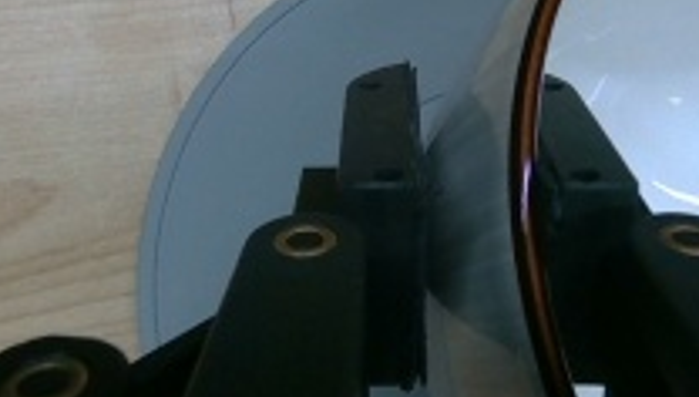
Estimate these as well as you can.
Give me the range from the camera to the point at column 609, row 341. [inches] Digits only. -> 3.2
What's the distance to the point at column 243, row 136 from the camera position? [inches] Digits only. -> 6.4
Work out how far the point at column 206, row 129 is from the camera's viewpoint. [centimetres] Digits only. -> 16.2
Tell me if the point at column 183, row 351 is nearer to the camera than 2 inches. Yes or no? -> No
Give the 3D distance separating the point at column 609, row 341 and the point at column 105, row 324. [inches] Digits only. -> 4.4
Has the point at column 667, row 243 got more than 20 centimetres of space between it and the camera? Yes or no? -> No
